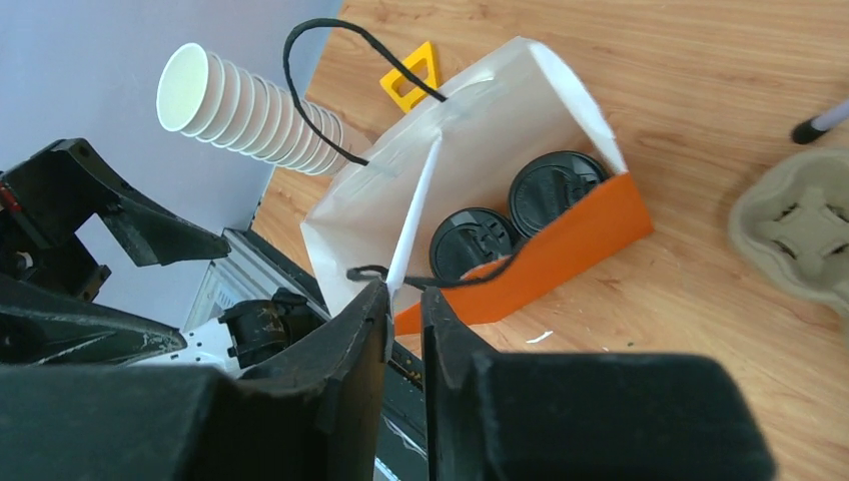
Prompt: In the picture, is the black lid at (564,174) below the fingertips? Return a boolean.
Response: False.

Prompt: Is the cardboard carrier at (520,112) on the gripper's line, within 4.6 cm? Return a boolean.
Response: false

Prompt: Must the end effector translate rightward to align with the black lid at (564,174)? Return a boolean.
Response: true

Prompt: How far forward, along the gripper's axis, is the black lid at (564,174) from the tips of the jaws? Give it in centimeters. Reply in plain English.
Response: Ignoring sideways offset, the black lid at (564,174) is ahead of the fingertips along the tool axis by 19.7 cm.

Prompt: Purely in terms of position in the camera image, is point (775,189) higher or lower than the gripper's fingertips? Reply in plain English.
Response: In the camera image, point (775,189) appears higher than the gripper's fingertips.

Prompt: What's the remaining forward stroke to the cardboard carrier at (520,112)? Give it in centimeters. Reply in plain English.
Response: The forward distance from the fingertips along the gripper's pointing direction to the cardboard carrier at (520,112) is 20.2 cm.

